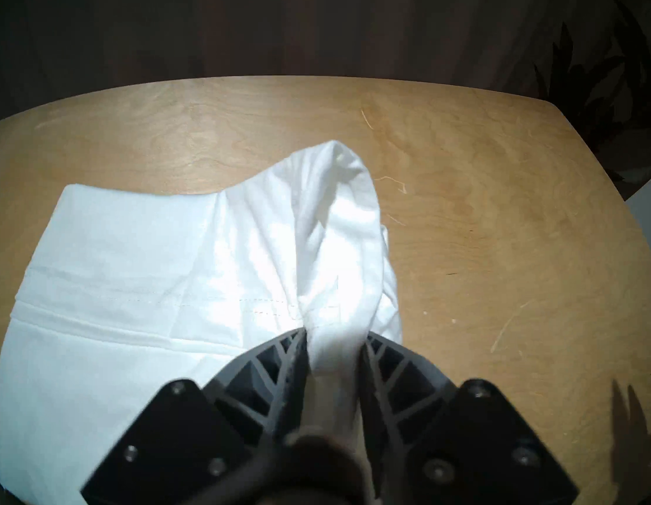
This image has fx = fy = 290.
How far is point 185,482 away from point 132,298? (Unit: centimeters) No need to be exact. Leave out the unit.
17
Let me know the depth of point 430,347. (Unit: centimeters) No need to be exact. Leave out the unit.
19
Give me the depth of point 315,87. (Unit: centimeters) No need to be exact. Leave out the unit.
31
Determine whether point 185,482 is positioned farther from the camera than point 193,312. (Y/N)
N
Which is closer to the camera if you compare point 483,424 and point 493,119?
point 483,424
